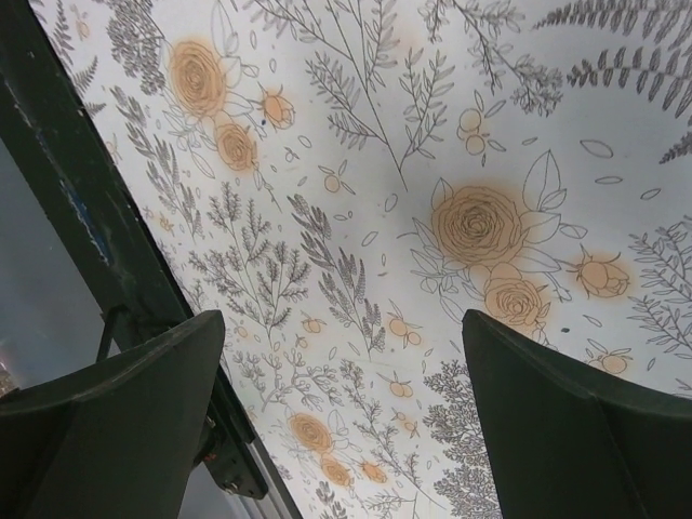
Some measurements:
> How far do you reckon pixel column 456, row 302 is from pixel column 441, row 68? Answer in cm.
11.1
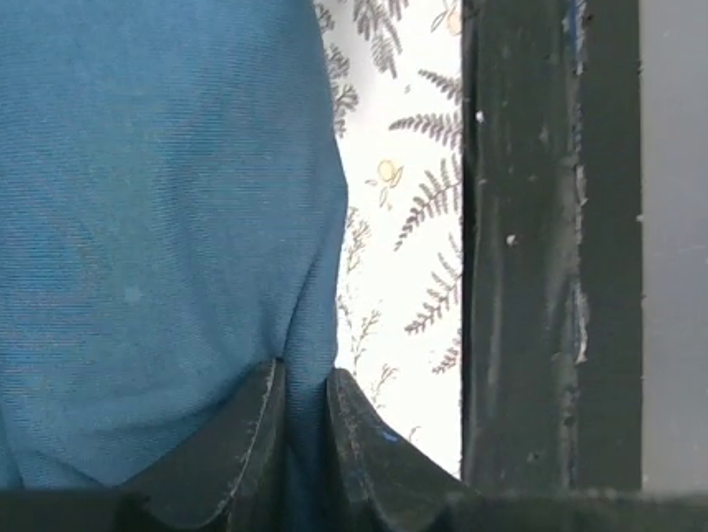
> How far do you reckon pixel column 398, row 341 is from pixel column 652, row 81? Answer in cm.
22.6
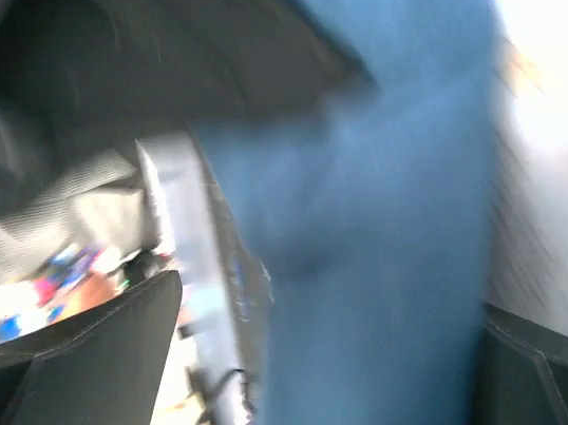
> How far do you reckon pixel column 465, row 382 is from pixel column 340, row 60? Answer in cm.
9.1
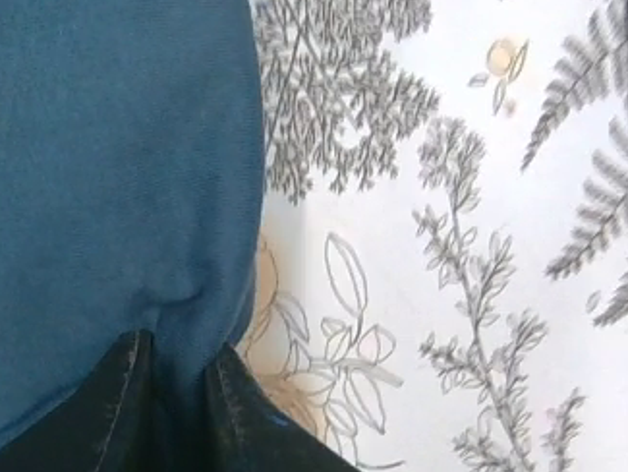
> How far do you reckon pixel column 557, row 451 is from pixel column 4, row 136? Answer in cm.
16.0
